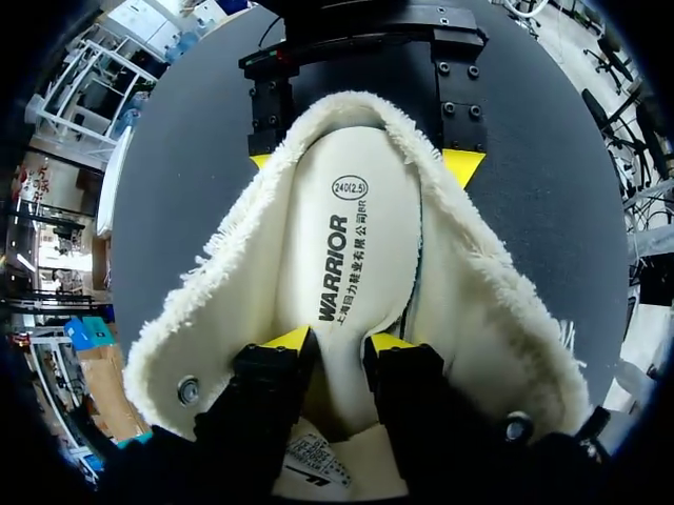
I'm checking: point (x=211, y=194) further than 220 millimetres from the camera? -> No.
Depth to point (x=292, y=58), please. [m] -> Estimated at 0.089 metres.
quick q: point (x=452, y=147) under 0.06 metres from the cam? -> No.
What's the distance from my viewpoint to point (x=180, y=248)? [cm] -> It's 16.5 centimetres away.
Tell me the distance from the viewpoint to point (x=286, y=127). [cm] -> 10.7 centimetres from the camera.
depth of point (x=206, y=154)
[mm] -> I'd say 166 millimetres.
